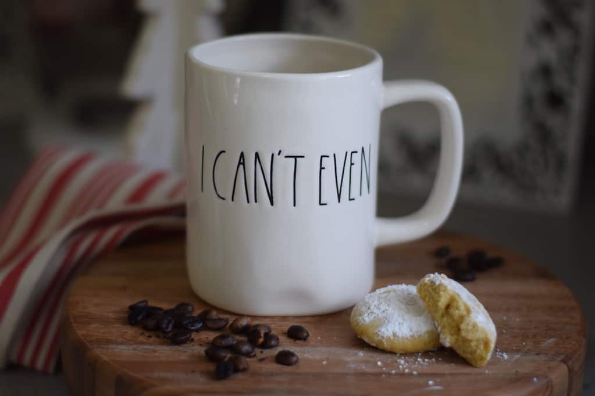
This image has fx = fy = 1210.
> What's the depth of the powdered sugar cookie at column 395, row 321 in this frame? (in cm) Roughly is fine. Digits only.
52
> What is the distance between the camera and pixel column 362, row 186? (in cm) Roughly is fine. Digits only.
55
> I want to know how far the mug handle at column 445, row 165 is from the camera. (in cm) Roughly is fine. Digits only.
58
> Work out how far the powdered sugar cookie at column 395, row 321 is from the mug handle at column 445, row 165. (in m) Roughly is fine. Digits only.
0.09
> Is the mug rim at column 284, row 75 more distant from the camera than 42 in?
no
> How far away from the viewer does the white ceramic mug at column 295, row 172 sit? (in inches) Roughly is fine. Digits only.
21
